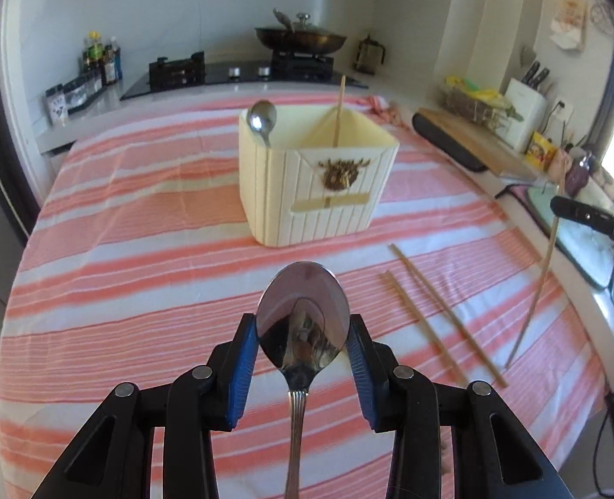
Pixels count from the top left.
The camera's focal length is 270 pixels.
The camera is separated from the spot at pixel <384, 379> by 75 mm.
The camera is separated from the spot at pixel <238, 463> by 154 mm.
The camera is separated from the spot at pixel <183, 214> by 324 mm.
